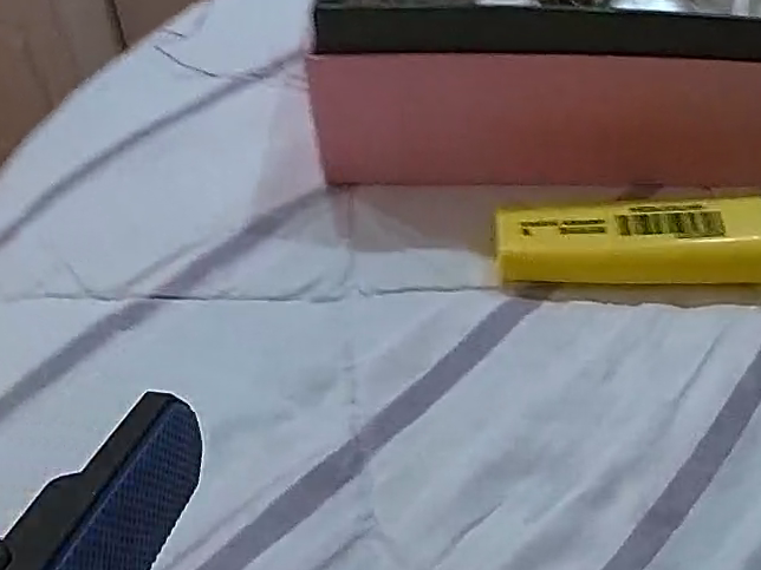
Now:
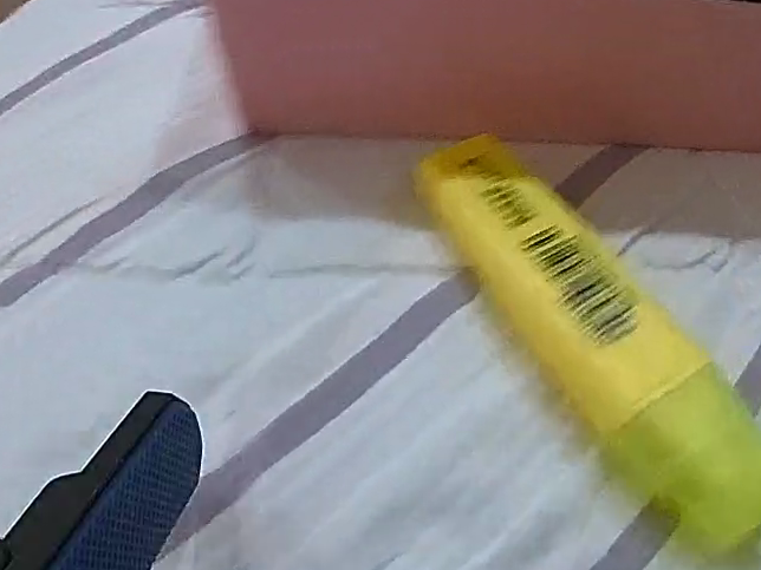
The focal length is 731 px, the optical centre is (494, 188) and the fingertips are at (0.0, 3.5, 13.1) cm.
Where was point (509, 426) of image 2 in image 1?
[578, 401]
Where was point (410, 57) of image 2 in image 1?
[471, 115]
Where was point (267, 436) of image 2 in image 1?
[379, 419]
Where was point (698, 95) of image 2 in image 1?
[705, 139]
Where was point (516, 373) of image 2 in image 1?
[580, 360]
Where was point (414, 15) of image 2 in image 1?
[475, 81]
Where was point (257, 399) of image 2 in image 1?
[366, 392]
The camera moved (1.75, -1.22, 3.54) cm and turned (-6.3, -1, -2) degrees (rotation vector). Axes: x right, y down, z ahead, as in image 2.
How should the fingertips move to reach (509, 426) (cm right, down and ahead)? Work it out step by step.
Same point in image 1: (578, 401)
Lens distortion: small
With the camera's turn undone = (578, 401) rotated by (6.3, 1, 2) degrees = (583, 319)
Disparity in y = 319 − 426 = -107 px
Pixels from centre = 319 − 188 = 131 px
Depth = (focal length × move down − pixels from centre × move ahead) ÷ disparity = (731 × (-1.22) − 131 × 3.54) ÷ (-107) = (-891.82 − 463.74) ÷ (-107) = -1355.56 ÷ (-107) = 12.7 cm
Right of the camera ≈ 0.3 cm
Down from the camera ≈ 4.3 cm
Offset = (right, down, depth) − fingertips = (0.3, 4.3, 12.7) − (0.0, 3.5, 13.1) = (0.3, 0.8, -0.4) cm
Would closing now pinch that exact spot? yes
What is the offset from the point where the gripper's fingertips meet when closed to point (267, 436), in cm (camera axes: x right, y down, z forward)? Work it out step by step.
Same point in image 1: (379, 419)
Lens distortion: too large to triangulate
Estimated depth ≈ 12.4 cm
Right of the camera ≈ -4.2 cm
Down from the camera ≈ 4.6 cm
Offset = (right, down, depth) − fingertips = (-4.2, 4.6, 12.4) − (0.0, 3.5, 13.1) = (-4.2, 1.1, -0.7) cm
Would closing now pinch that exact spot? maybe
